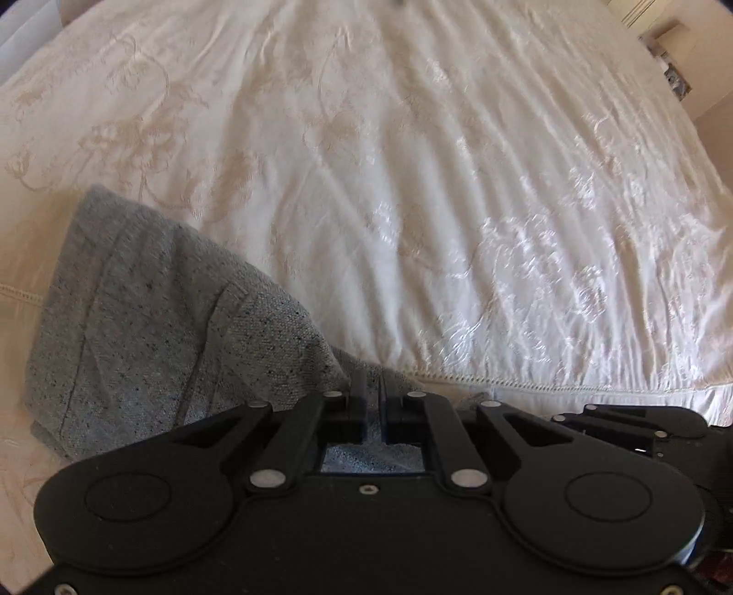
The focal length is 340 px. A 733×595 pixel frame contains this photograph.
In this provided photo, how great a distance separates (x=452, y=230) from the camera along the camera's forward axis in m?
0.24

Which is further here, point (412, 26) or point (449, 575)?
point (412, 26)

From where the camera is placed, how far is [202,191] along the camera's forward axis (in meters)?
0.19

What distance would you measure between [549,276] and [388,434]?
22.4cm

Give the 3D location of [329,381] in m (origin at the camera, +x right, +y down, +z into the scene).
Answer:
(-0.018, 0.037, 0.144)

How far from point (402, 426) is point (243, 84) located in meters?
0.27

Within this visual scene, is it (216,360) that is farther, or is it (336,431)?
(216,360)

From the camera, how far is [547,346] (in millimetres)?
239

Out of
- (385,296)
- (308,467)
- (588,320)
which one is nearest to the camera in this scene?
(308,467)

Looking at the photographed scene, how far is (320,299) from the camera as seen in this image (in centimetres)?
19.9

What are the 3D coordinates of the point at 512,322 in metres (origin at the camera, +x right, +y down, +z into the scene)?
(0.106, 0.019, 0.235)

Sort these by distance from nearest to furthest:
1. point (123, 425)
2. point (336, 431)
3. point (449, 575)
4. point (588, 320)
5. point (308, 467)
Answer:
1. point (449, 575)
2. point (308, 467)
3. point (336, 431)
4. point (123, 425)
5. point (588, 320)

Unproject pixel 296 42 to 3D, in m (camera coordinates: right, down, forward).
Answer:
(-0.069, -0.240, 0.247)

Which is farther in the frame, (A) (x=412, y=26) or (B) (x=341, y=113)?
(A) (x=412, y=26)

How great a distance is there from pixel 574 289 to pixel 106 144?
404mm

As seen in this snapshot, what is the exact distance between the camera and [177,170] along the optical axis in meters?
0.19

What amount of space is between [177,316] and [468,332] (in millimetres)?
178

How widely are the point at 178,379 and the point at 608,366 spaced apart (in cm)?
34.3

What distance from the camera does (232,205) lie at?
19.6 cm

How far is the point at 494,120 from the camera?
29.1 centimetres

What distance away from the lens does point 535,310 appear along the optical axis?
0.24 metres

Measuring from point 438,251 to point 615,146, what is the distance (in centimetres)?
40.6

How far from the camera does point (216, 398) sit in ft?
0.45
